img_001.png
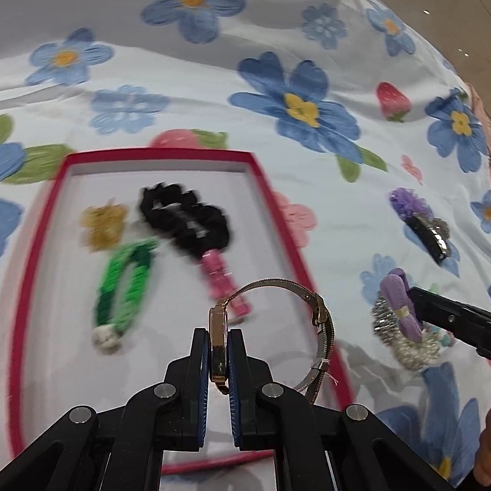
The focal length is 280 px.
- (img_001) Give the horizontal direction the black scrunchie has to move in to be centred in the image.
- right
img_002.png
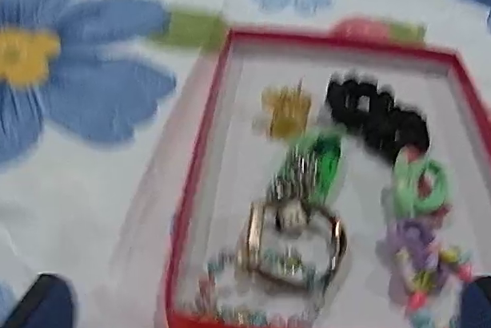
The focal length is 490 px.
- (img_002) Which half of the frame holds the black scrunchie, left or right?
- right
